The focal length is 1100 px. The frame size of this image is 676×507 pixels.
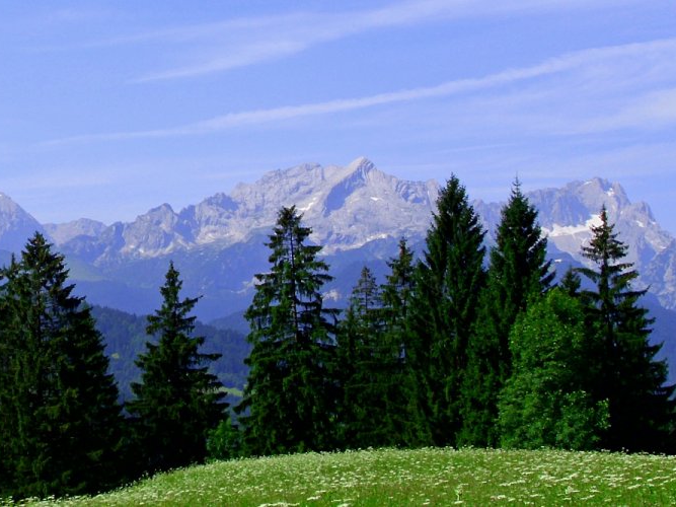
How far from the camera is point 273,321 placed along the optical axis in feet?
192

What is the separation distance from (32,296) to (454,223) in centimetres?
2020

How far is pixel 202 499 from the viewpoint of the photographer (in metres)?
21.2

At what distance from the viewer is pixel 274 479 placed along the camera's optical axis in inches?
1057

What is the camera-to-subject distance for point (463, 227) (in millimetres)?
53336

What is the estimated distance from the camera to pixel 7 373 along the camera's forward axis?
4627 centimetres

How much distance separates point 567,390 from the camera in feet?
151

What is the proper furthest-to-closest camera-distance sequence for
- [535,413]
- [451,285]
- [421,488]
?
[451,285]
[535,413]
[421,488]

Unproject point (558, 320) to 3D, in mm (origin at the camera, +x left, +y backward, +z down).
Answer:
(-8961, -46230, 2759)

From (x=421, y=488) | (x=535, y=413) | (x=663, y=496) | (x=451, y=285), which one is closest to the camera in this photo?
(x=663, y=496)

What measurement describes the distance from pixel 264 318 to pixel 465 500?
4329 centimetres

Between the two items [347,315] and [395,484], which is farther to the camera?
[347,315]

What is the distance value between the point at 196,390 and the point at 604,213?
25.3 m

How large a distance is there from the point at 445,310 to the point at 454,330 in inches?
42.2

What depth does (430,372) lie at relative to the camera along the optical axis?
5414 centimetres

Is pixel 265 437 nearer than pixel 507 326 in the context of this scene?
No

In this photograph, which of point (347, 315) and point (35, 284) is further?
point (347, 315)

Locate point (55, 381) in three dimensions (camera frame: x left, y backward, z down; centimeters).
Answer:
(1214, -4620, 553)

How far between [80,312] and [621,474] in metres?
34.8

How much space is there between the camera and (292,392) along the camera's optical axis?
59.0 m

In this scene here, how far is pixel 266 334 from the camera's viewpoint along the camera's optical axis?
59.3m

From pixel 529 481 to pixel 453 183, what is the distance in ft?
116

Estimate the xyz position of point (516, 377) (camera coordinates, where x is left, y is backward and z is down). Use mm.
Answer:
(-7305, -46512, 5137)
